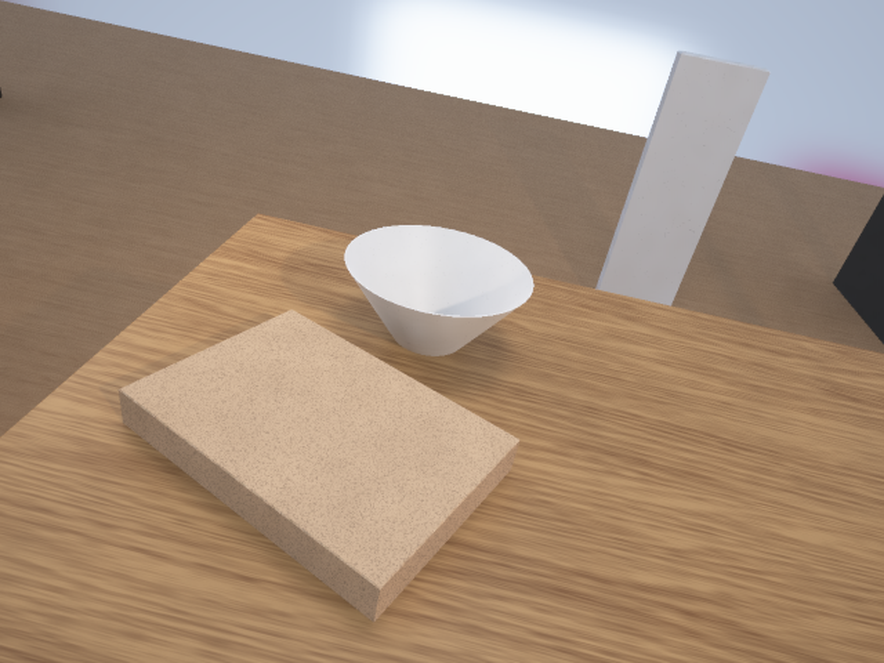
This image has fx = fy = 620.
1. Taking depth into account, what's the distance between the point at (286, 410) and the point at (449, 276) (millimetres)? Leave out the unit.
244
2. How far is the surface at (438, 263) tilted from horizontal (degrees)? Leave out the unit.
56
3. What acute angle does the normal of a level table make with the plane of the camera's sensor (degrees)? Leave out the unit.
32
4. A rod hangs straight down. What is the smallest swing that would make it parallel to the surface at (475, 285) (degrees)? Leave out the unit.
34
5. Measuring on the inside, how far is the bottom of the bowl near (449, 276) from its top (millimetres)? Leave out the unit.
70
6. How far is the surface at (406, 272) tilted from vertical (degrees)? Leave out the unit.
34
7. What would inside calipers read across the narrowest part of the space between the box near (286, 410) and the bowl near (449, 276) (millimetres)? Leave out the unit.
36
